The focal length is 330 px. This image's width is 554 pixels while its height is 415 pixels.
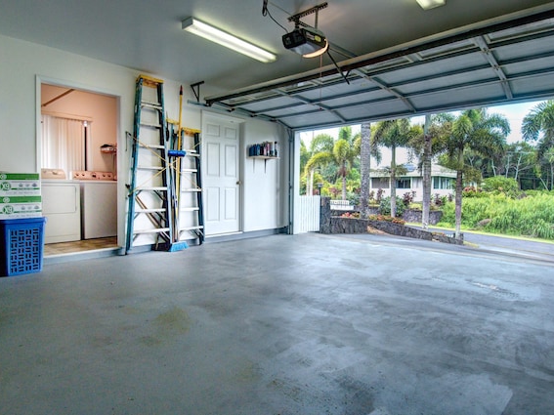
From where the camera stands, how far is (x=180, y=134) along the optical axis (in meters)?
6.35

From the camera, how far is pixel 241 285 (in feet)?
12.8

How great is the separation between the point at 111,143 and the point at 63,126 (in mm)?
978

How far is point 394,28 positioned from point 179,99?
4.03 m

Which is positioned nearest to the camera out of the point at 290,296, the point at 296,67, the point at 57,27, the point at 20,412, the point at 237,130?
the point at 20,412

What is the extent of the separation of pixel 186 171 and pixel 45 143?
2985 millimetres

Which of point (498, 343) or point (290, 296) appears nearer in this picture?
point (498, 343)

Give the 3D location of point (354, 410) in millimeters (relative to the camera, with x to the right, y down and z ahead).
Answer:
(384, 1016, 1676)

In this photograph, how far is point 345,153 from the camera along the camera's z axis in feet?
56.8

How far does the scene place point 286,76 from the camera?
5.80 meters

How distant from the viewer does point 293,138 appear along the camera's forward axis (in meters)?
8.80

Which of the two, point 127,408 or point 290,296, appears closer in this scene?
point 127,408

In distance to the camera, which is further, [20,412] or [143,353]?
[143,353]

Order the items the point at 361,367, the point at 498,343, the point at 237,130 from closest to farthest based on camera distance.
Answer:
the point at 361,367 < the point at 498,343 < the point at 237,130

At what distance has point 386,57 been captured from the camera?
4.27 m

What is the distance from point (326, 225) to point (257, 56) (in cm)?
607

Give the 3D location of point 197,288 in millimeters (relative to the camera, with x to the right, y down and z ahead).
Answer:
(-902, 920, 3753)

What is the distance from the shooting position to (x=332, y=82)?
5.45m

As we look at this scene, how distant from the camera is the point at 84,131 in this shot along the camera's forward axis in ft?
23.5

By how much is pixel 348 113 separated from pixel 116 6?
15.7 ft

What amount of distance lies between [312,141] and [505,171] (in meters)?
10.5

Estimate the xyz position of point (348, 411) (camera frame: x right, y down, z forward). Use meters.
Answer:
(0.35, 1.02, 1.67)

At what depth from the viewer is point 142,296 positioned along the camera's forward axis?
11.3ft
